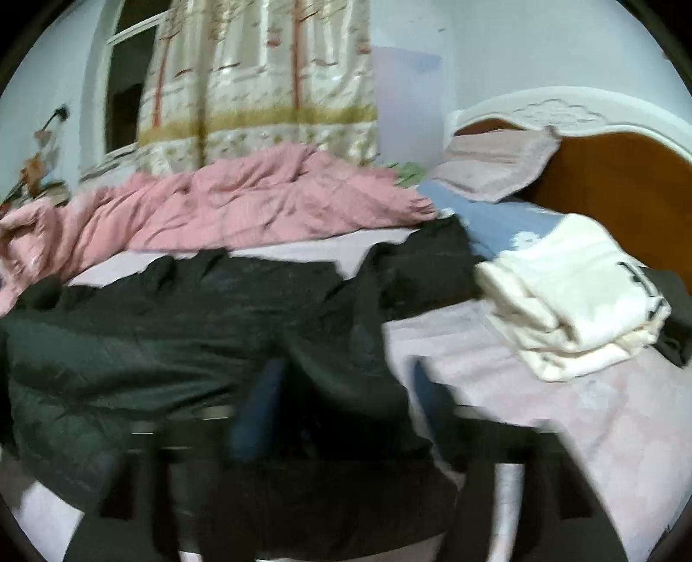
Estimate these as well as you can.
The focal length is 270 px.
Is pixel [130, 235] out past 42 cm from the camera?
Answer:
yep
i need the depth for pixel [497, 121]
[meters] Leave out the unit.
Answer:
0.806
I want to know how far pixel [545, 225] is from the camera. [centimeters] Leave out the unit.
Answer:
43.8
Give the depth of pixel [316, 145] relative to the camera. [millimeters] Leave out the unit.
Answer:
1110
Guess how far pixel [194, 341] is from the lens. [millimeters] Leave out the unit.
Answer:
243
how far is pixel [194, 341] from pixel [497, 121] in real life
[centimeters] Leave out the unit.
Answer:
123.3
